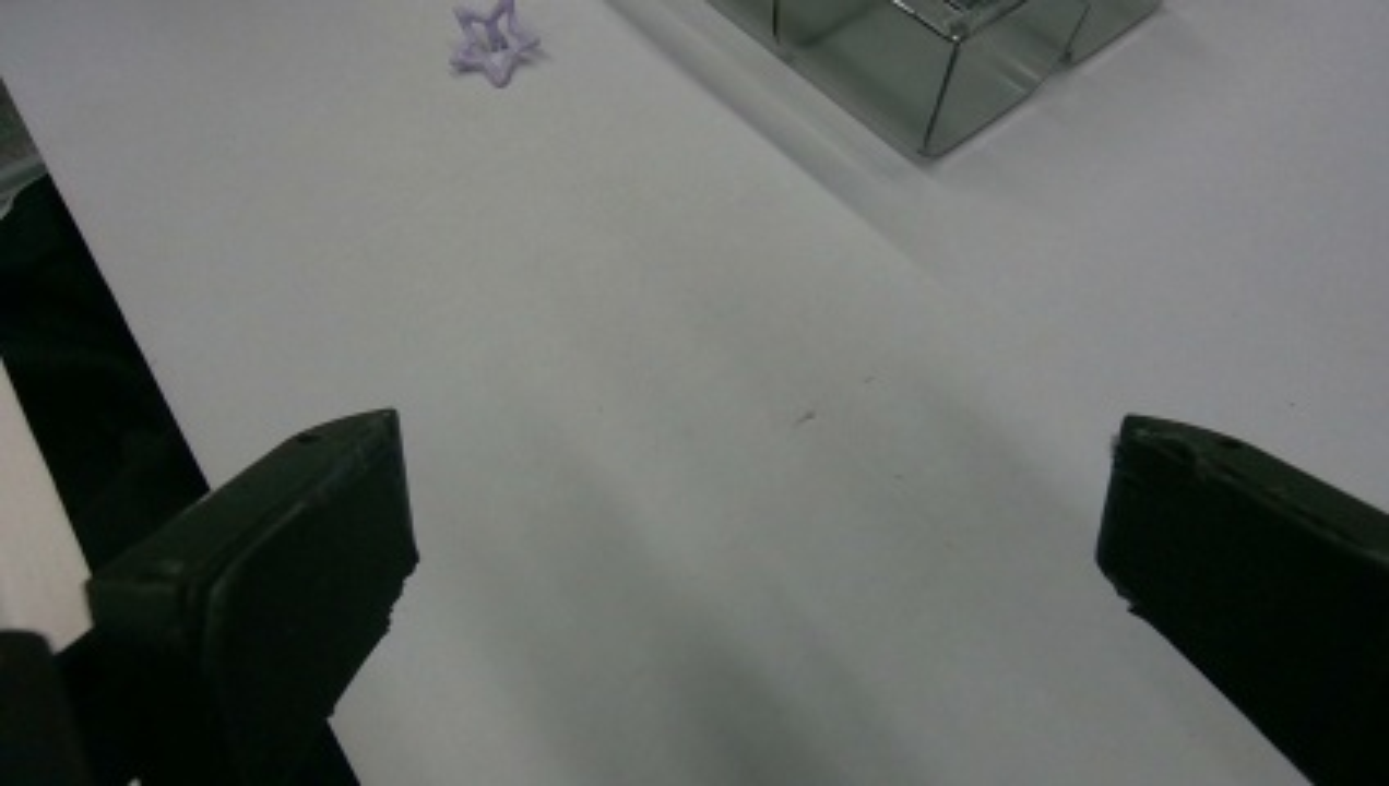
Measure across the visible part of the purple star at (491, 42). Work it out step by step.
True size ≈ 2.3 cm
Opposite edges: (467, 41), (533, 46)
Size in the image = √((533 − 467)² + (46 − 41)²) = 66 px
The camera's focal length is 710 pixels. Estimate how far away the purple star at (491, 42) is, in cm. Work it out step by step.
Depth = focal length × true size / size in the image = 710 × 2.3 / 66 = 24.7 cm
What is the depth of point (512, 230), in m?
0.201
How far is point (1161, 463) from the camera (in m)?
0.083
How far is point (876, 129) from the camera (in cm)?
21.1
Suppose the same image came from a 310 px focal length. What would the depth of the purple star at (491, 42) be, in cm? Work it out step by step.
Depth = focal length × true size / size in the image = 310 × 2.3 / 66 = 10.8 cm
